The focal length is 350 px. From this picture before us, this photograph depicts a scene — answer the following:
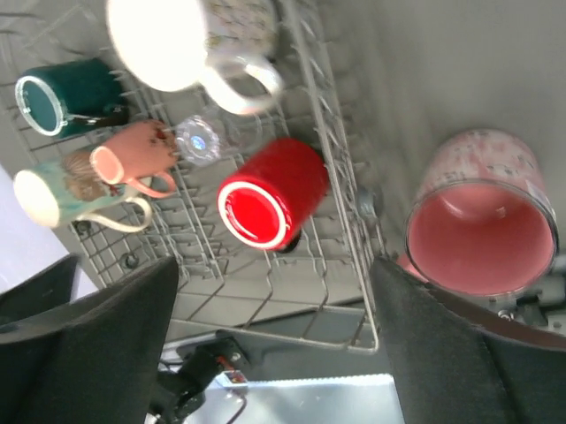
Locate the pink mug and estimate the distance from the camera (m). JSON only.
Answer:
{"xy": [482, 221], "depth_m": 0.312}

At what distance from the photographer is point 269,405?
0.659 metres

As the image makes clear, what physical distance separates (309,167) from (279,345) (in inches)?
13.24

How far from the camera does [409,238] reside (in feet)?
0.779

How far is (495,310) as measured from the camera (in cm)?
34.3

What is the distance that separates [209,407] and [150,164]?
62.3cm

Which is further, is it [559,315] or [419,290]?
[559,315]

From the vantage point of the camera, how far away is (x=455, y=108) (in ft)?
0.957

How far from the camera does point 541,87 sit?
25.9 cm

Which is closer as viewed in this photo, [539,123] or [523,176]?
[523,176]

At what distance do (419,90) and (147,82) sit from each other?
0.746 ft

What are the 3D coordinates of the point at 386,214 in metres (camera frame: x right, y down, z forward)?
(0.110, -0.001, 0.366)

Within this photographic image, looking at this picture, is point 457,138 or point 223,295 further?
point 223,295

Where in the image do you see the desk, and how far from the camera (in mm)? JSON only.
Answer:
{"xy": [424, 71], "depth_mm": 290}

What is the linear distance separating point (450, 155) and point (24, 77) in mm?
459

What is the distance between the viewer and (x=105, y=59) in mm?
452

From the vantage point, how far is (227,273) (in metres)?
0.533

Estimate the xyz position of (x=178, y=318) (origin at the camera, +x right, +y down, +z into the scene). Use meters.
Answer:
(-0.204, 0.201, 0.672)

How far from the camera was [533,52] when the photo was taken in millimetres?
252
